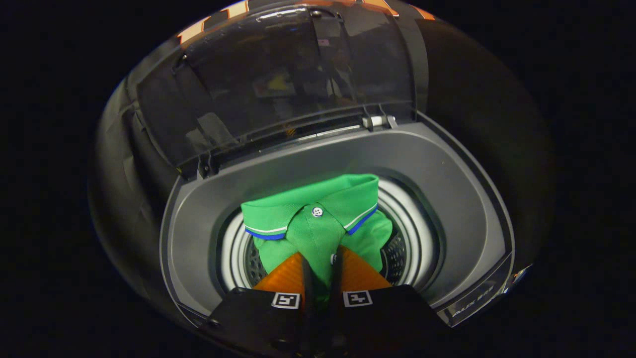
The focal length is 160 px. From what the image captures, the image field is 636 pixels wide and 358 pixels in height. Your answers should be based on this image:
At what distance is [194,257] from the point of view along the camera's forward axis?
148 millimetres

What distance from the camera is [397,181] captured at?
8.99 inches

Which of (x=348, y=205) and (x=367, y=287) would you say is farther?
(x=348, y=205)

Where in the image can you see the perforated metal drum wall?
(397, 258)

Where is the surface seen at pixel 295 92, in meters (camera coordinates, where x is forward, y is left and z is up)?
(0.161, 0.031, 0.125)

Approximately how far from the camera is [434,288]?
121 mm

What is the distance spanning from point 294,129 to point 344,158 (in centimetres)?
7.6

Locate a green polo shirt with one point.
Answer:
(323, 214)

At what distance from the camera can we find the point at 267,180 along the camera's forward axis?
20.5 centimetres

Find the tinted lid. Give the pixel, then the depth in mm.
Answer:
(278, 79), 145 mm

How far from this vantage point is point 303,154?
7.44 inches

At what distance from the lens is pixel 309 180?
0.22m

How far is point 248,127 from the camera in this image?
0.583 feet

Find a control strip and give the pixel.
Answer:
(472,306)

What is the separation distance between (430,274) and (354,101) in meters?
0.28

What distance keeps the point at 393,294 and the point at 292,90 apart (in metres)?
0.23

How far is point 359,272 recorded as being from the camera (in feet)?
0.32

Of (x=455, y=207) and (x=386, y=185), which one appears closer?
(x=455, y=207)

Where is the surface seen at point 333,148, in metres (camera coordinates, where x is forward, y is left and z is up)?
(0.190, -0.013, 0.051)

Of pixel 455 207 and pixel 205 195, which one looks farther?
pixel 205 195

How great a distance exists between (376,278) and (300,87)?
223 mm
